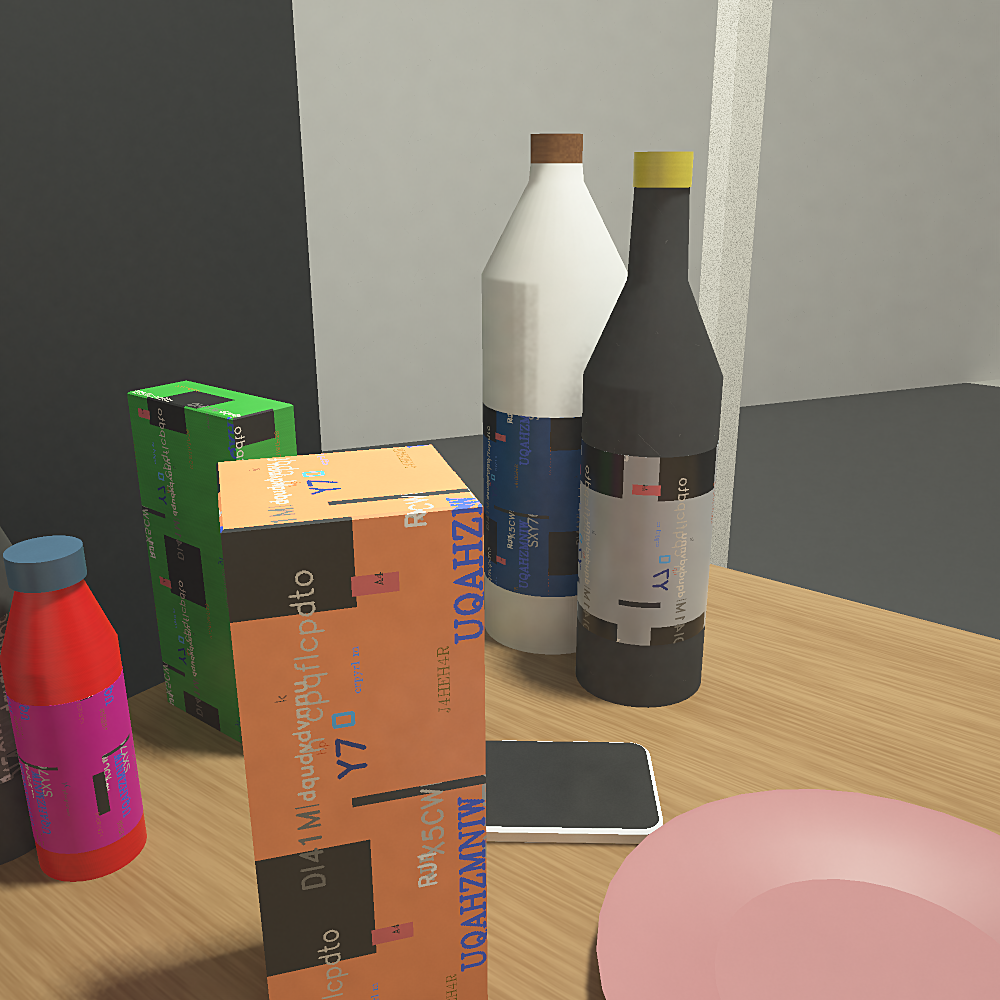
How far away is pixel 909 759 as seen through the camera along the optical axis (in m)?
0.513

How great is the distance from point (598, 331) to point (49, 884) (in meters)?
0.390

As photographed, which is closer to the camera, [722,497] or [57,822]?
[57,822]

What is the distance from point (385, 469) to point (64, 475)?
58.8 cm

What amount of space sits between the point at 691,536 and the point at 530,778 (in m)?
0.156

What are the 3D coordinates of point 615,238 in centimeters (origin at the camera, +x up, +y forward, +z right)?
(96.2, 359.6, 42.5)

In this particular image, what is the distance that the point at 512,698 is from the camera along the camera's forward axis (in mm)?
572

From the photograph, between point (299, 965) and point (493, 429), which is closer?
point (299, 965)

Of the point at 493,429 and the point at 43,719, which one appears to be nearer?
the point at 43,719

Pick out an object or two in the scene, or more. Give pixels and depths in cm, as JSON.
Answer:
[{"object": "bottle", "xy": [540, 395], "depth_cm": 56.7}]

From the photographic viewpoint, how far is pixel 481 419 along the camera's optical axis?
11.892ft

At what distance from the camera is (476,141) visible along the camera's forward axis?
129.96 inches

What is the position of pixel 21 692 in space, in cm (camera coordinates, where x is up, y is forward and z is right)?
(-7.8, 39.8, -19.5)

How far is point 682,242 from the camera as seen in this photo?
502mm

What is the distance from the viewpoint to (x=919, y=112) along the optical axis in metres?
3.907

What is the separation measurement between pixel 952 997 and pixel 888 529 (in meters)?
2.514

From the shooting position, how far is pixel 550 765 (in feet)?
1.623

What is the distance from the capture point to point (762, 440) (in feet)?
11.661
